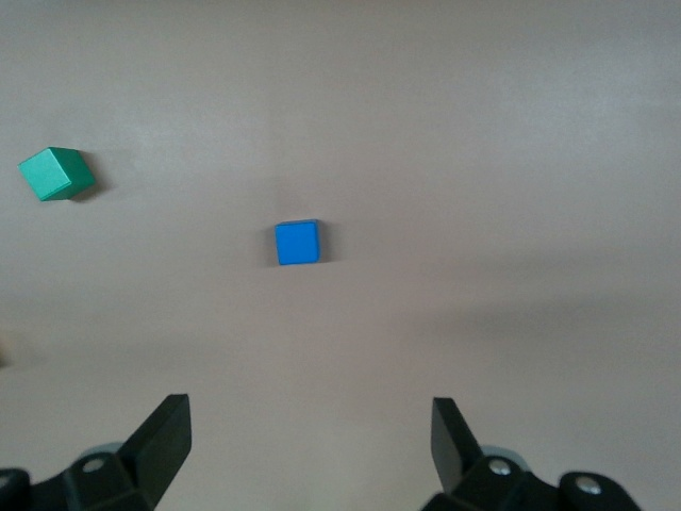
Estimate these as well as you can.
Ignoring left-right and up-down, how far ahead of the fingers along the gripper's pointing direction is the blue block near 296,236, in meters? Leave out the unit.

0.342

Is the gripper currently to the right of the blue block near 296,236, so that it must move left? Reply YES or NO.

YES

